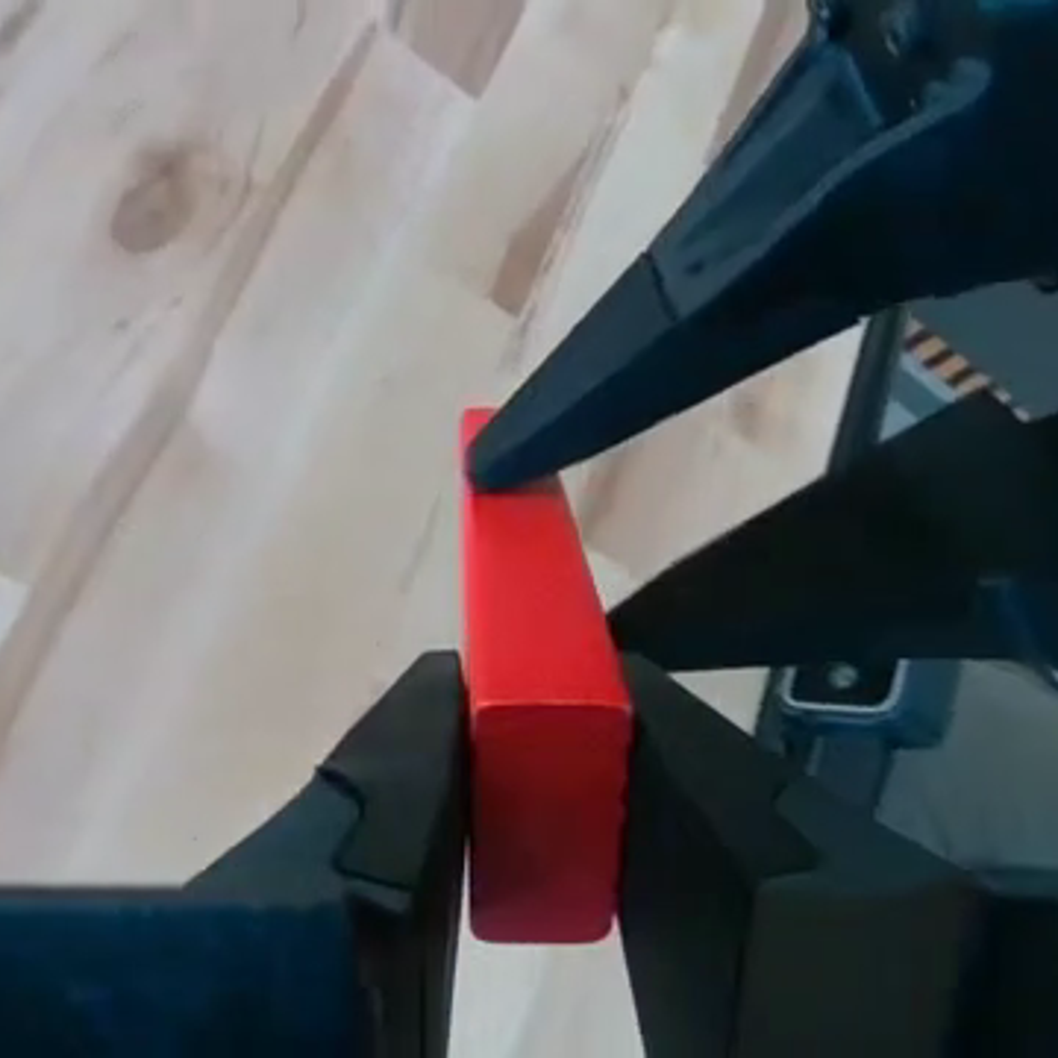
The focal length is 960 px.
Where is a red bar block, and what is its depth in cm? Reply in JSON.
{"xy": [548, 700], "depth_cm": 8.2}
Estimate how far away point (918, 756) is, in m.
0.323
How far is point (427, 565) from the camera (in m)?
0.287
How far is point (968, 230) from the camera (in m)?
0.096
